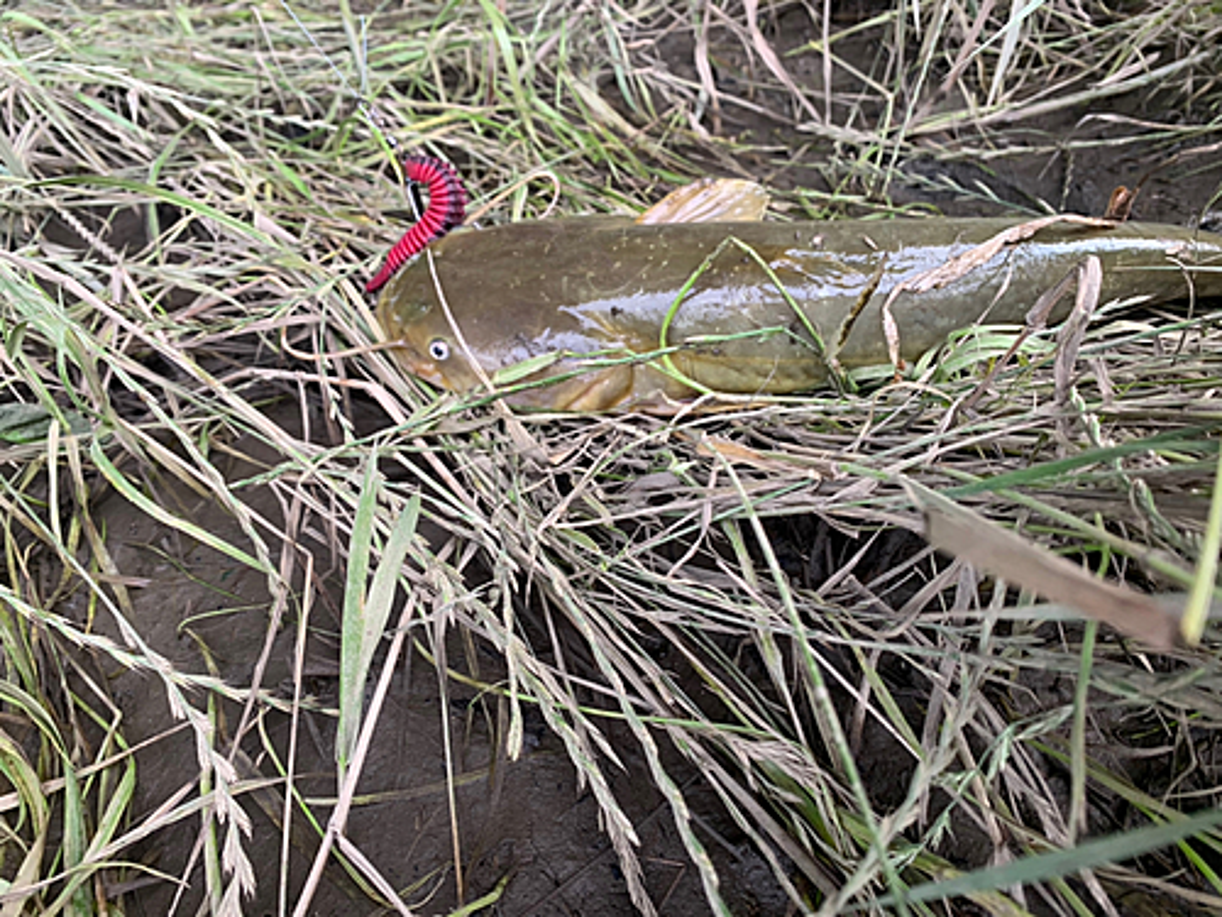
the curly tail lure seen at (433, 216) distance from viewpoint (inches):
14.6
